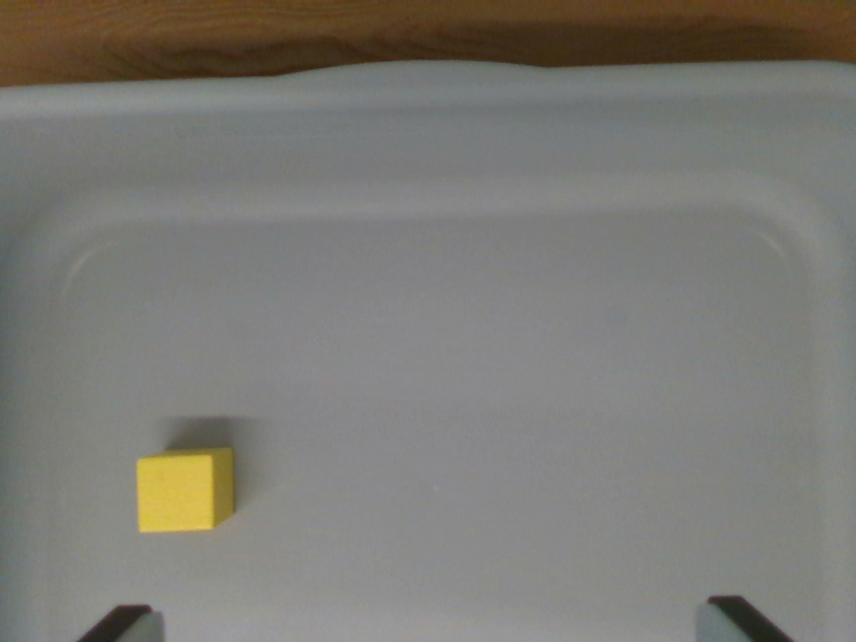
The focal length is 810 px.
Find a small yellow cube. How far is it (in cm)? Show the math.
Position in the image: (185, 488)
Opposite edges: (138, 492), (233, 488)
Apparent size = sqrt((233 - 138)^2 + (492 - 488)^2) = 95 px
Physical size: about 5.7 cm
Depth = focal length * physical size / apparent size = 810 * 5.7 / 95 = 48.6 cm
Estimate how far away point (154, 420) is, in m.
0.526
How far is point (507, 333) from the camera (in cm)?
52.4
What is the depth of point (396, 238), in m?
0.529
